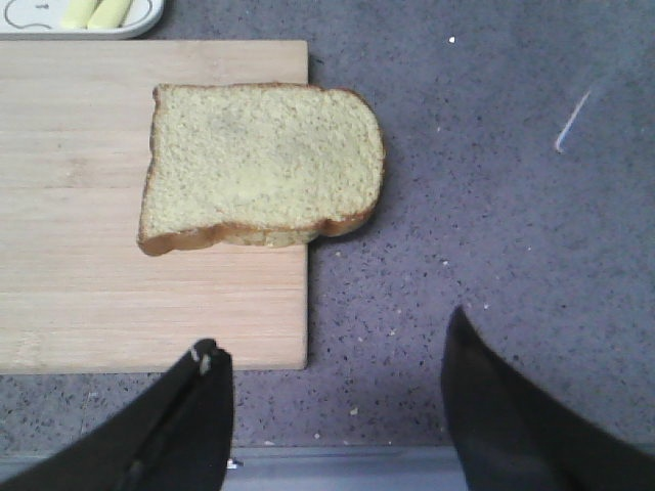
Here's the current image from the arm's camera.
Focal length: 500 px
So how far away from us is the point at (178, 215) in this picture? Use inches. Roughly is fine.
It's about 11in away.
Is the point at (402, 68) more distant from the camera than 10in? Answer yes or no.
Yes
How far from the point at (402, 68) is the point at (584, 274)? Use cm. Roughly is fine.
About 20cm apart.
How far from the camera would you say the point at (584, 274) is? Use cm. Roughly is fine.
About 31cm.
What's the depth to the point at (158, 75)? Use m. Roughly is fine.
0.36m, roughly.
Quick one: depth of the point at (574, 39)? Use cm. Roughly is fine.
I'd estimate 40cm.
